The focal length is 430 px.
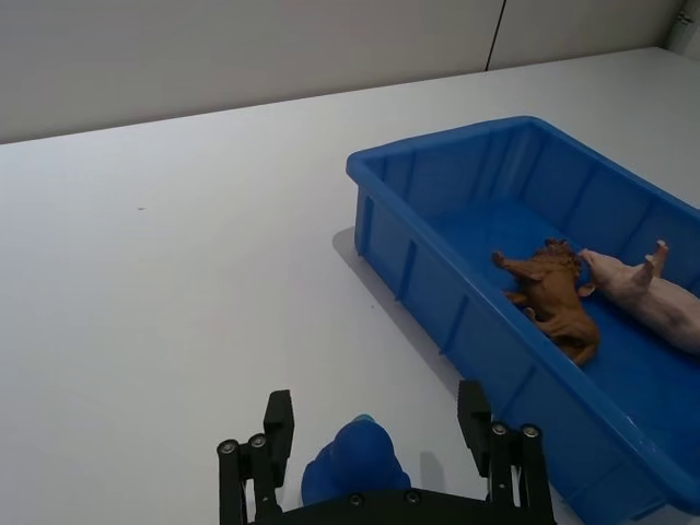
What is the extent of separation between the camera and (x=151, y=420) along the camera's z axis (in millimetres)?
213

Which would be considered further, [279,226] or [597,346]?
[279,226]

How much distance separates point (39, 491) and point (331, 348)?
0.489 ft

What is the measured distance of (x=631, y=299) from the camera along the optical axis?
272 millimetres

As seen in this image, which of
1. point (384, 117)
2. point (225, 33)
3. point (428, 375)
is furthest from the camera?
point (384, 117)

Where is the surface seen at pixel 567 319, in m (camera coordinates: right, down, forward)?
(0.125, 0.037, 0.248)

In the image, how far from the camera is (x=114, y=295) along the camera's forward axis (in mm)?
264

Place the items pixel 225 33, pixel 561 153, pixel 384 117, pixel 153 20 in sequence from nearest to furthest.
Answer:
pixel 561 153
pixel 153 20
pixel 225 33
pixel 384 117

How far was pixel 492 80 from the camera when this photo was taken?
59.9 centimetres

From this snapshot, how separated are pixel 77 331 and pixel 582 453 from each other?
264 mm

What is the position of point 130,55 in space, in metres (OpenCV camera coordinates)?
(-0.202, -0.183, 0.389)

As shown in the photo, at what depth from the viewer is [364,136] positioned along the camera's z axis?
17.56 inches

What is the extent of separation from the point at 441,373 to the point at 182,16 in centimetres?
38.2

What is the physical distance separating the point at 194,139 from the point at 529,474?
0.385 m

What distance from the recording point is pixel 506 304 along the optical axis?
193 millimetres

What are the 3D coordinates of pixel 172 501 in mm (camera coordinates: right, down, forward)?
(-79, 108, 188)

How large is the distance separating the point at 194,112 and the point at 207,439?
357 mm

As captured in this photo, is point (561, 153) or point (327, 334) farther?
point (561, 153)

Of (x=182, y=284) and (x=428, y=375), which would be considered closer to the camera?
(x=428, y=375)

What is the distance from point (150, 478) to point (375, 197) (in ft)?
0.592

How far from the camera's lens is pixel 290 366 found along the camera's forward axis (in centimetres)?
24.3

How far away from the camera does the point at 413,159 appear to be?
11.62 inches

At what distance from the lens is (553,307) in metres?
0.259
